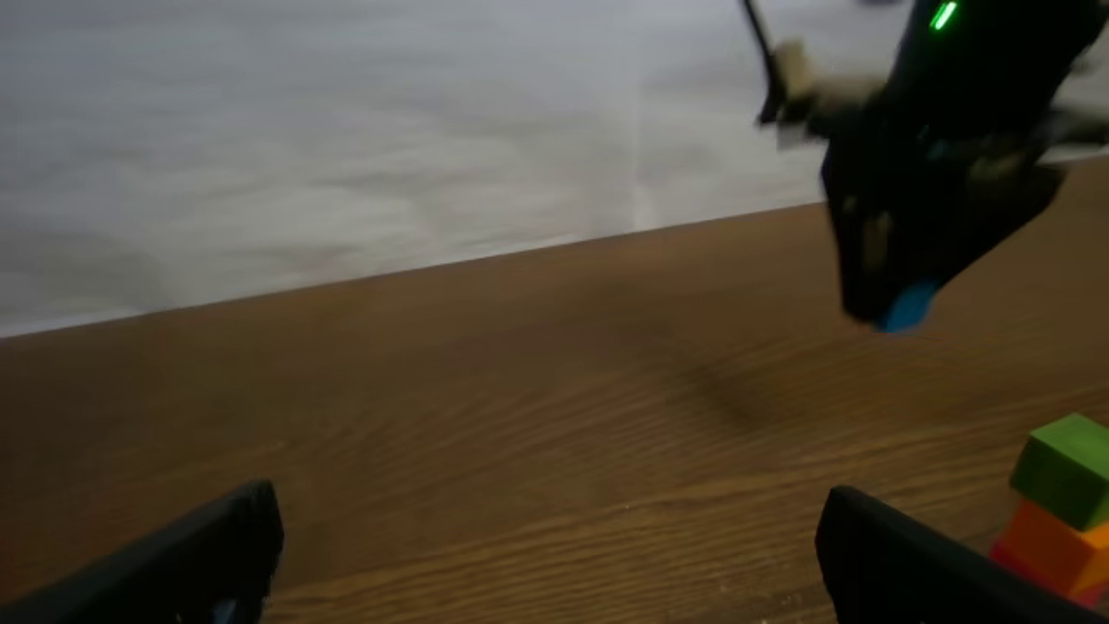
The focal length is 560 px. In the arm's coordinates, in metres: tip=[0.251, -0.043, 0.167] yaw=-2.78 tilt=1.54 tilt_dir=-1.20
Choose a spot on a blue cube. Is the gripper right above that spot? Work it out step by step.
Blue cube: pixel (903, 311)
Going straight down, the gripper lands: below the image
Gap right in the image ≈ 0.155 m
Gap up in the image ≈ 0.175 m
Image right, in the arm's axes = (cos(yaw), sin(yaw)) = (cos(-2.78), sin(-2.78)) = (-0.935, -0.354)
Image up, in the arm's axes = (-sin(yaw), cos(yaw)) = (0.354, -0.935)
Move = gap right × image right + gap up × image up = 0.155 × (-0.935, -0.354) + 0.175 × (0.354, -0.935) = (-0.083, -0.218) m
Goal = tip + move = (0.251, -0.043) + (-0.083, -0.218) = (0.168, -0.261) m
Distance to move = √((-0.083)² + (-0.218)²) = 0.233 m
Lined up (within 0.02 m)? 0.233 ≥ 0.02, so no
